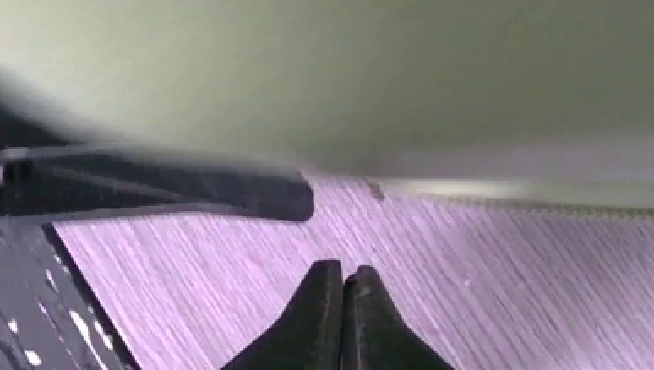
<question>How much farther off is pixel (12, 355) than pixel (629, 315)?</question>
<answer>73mm</answer>
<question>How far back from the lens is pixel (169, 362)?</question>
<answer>302mm</answer>
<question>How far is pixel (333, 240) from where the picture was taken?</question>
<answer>279mm</answer>
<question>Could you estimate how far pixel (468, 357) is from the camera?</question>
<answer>266mm</answer>
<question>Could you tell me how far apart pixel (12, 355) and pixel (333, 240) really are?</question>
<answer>156mm</answer>
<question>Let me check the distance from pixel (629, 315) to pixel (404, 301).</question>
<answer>79mm</answer>
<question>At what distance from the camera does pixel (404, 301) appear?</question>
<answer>272mm</answer>
